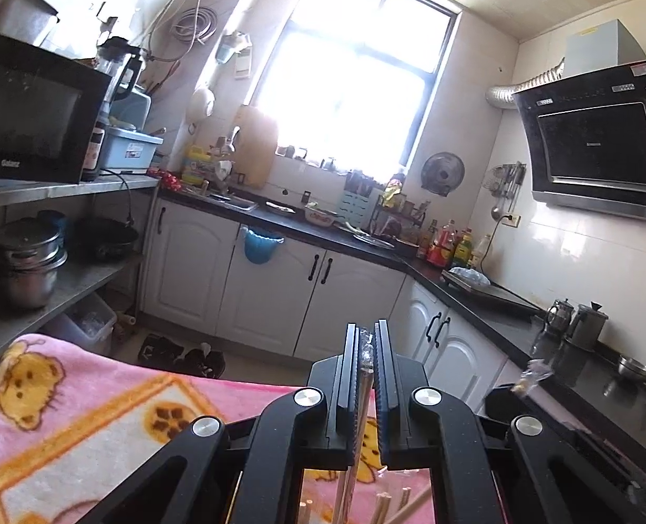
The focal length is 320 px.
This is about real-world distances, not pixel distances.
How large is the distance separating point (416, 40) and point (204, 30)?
1495mm

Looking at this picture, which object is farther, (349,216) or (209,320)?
(349,216)

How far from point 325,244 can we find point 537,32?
2.25 meters

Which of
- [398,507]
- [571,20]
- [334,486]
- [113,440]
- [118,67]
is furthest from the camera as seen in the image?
[571,20]

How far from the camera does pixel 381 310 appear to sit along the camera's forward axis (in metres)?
1.58

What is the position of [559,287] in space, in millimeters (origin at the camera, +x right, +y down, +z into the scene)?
(1066, 120, 1184)

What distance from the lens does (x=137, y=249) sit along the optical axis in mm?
1355

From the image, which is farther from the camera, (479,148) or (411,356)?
(479,148)

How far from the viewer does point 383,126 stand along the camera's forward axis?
6.586 feet

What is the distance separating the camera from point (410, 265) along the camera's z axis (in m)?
1.51

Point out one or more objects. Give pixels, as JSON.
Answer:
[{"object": "microwave", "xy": [20, 108]}, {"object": "pink bear-print blanket", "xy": [73, 439]}, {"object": "dark counter", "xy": [515, 332]}]

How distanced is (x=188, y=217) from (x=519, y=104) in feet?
5.54

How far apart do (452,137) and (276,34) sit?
1375 millimetres

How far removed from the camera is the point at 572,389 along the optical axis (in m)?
0.50

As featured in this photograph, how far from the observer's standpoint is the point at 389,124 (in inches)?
79.15

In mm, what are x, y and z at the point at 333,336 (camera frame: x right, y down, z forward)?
(49, 371, 1593)

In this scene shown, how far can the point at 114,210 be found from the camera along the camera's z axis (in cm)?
134.3

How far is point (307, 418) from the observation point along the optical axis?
0.241ft
